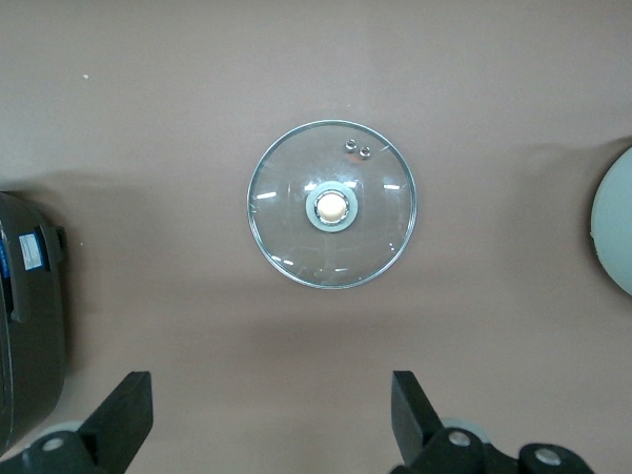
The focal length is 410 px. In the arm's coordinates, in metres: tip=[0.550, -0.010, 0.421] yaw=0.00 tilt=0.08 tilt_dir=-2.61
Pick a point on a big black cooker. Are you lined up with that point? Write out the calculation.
Big black cooker: pixel (1, 317)
Spot straight below the gripper: (311, 232)
Offset right in the image ≈ -0.349 m
Offset up in the image ≈ -0.071 m
Image right, in the arm's axes = (cos(yaw), sin(yaw)) = (cos(0.00), sin(0.00)) = (1.000, 0.000)
Image up, in the arm's axes = (-sin(yaw), cos(yaw)) = (0.000, 1.000)
Move = offset right * image right + offset up * image up = -0.349 * (1.000, 0.000) + (-0.071) * (0.000, 1.000) = (-0.349, -0.071) m
Target = tip + move = (0.550, -0.010) + (-0.349, -0.071) = (0.201, -0.081) m
Length of the move = sqrt((-0.349)^2 + (-0.071)^2) = 0.356 m
Lined up (within 0.02 m)? 0.356 >= 0.02, so no
